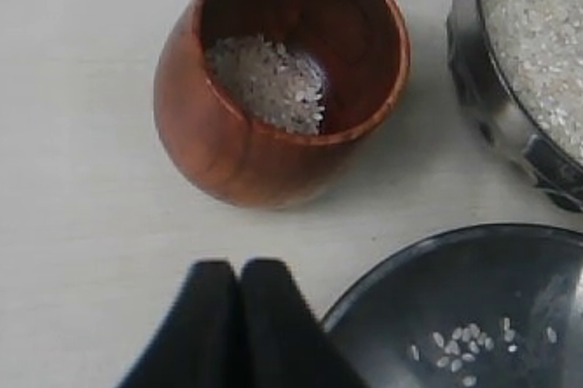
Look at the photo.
To reach the bowl at (468, 65), the hand has to go right.
From the end effector fingertips to the cup at (194, 117) it is 13.0 centimetres.
The approach-axis offset between the TCP and the bowl at (468, 65) is 17.3 centimetres.
